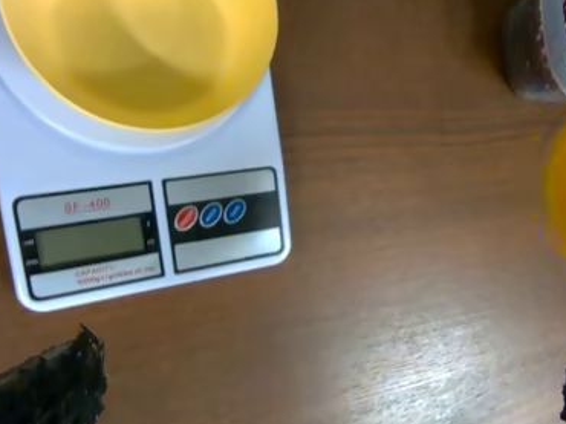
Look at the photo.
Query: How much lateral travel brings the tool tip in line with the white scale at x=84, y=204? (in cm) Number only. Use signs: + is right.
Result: -13.9
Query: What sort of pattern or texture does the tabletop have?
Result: It has a brown wood-grain look with a shiny patch reflecting light.
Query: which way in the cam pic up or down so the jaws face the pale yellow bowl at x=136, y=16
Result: up
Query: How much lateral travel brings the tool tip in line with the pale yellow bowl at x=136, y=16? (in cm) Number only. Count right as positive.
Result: -11.0
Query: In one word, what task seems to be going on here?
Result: Weighing
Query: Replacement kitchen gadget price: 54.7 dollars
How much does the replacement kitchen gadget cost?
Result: 54.7 dollars
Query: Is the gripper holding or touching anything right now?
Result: Nothing that can be seen
